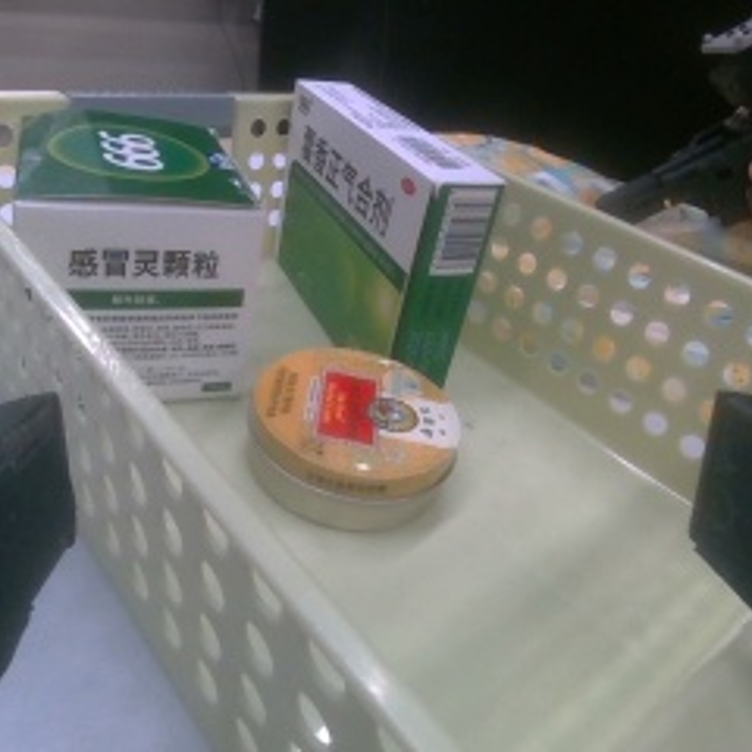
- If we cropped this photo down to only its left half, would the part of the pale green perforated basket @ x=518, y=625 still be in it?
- no
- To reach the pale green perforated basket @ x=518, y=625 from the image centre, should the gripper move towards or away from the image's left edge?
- away from
